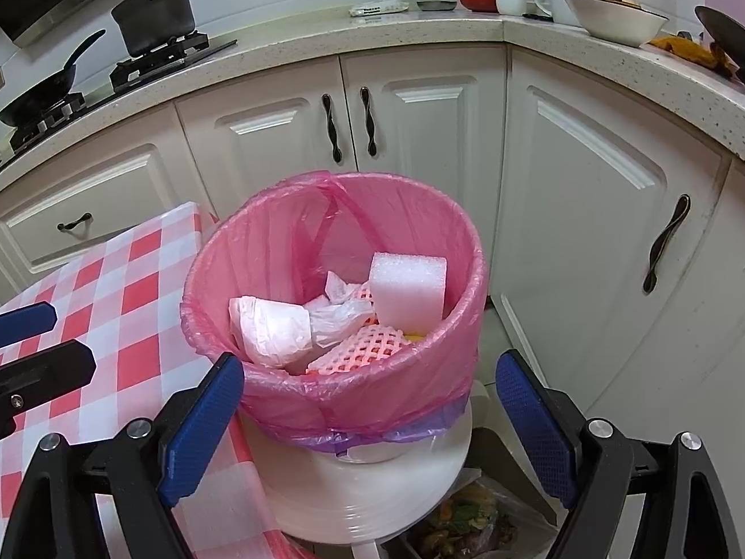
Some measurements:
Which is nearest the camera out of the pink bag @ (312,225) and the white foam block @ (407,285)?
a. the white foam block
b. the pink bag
a. the white foam block
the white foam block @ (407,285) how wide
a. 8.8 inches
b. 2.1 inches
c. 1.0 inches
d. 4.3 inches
b. 2.1 inches
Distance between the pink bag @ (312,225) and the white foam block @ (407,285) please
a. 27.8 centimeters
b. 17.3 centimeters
b. 17.3 centimeters
